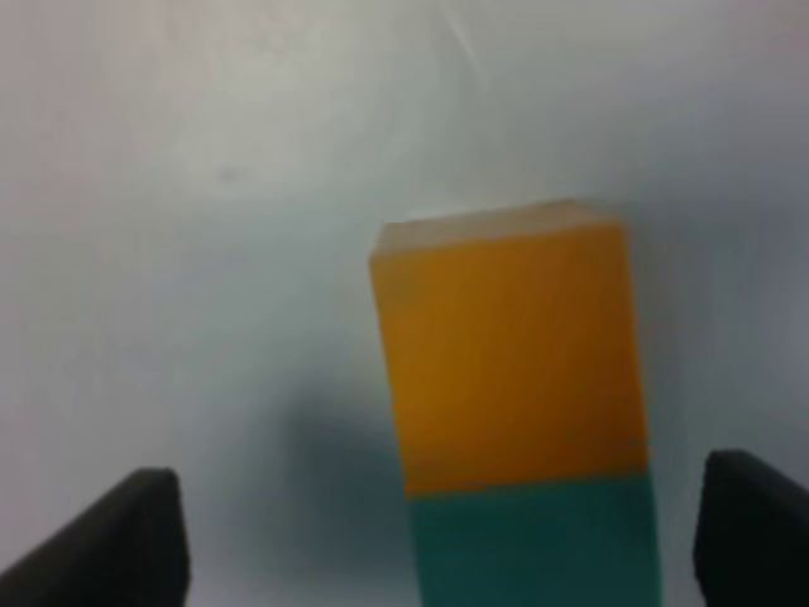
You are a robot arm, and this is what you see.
Measured left/right from the fingertips, the orange cube near x=512, y=354 sits 11mm right.
From where the picture was taken, the orange cube near x=512, y=354 is about 110mm away.
The in-plane displacement between the gripper axis and the teal cube near x=537, y=550 amounts to 16mm right and 3mm down.
As shown by the wrist cam, the gripper reaches the orange cube near x=512, y=354 in aim by moving up.
